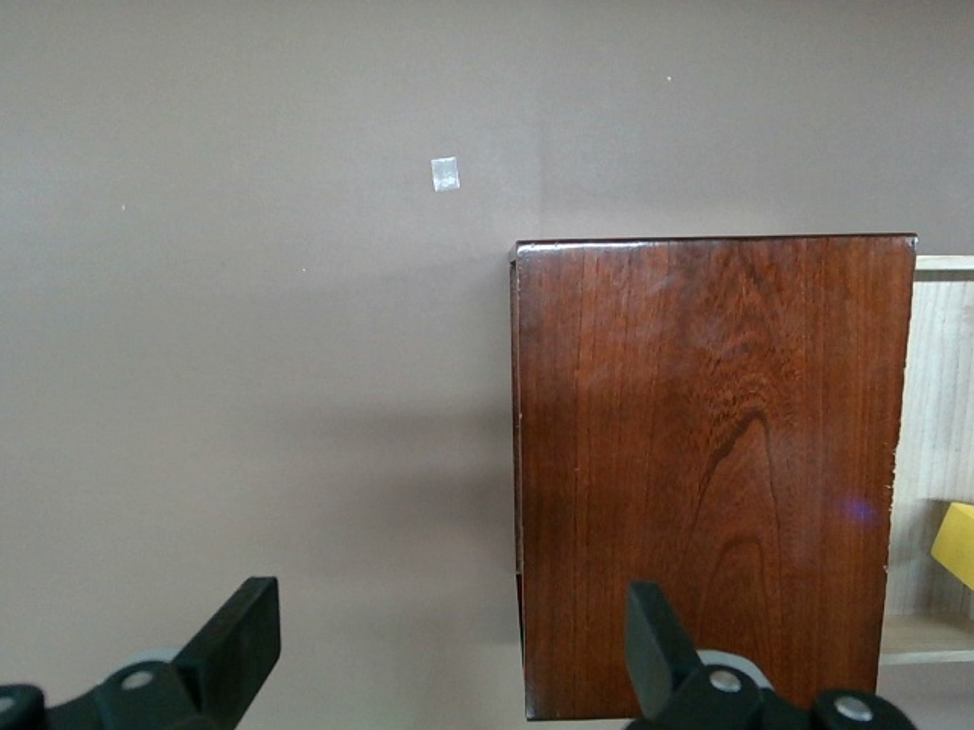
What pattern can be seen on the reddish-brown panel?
Wood grain

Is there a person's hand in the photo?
No, there isn't.

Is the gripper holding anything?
No, it looks empty.

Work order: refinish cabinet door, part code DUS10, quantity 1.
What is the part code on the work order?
The part code is DUS10.

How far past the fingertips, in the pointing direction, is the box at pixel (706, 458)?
22.9 cm

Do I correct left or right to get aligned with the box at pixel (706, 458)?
Right

